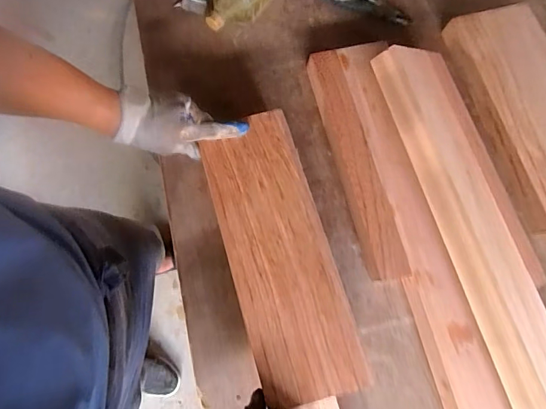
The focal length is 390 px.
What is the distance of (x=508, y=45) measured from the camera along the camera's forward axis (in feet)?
2.203

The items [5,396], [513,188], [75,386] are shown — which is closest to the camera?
[5,396]

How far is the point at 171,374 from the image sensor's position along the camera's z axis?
127.5cm

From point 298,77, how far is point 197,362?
49.2 cm

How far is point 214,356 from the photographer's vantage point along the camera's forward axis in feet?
1.914

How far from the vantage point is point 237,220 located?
539 millimetres

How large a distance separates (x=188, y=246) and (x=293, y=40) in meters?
0.421

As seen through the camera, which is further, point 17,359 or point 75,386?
point 75,386

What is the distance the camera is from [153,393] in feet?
4.005

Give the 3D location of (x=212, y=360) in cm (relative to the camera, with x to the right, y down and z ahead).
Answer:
(-9.1, 21.8, 58.2)

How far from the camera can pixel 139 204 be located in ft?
4.347

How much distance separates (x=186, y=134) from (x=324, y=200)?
10.13 inches

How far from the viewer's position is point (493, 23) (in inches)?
26.33

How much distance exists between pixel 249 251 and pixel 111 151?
1014mm

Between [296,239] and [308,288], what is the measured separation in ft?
0.211

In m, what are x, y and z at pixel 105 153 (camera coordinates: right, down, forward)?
(-0.617, -0.187, 1.340)

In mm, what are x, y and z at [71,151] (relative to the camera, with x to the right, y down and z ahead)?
(-742, -192, 1323)

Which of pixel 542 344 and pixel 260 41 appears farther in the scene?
pixel 260 41

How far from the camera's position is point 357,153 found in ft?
2.040

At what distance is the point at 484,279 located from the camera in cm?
55.7

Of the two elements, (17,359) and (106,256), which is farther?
(106,256)

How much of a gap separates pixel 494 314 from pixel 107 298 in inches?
18.68

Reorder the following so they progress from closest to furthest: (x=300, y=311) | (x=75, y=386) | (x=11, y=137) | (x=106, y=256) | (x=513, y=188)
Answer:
(x=75, y=386), (x=106, y=256), (x=300, y=311), (x=513, y=188), (x=11, y=137)
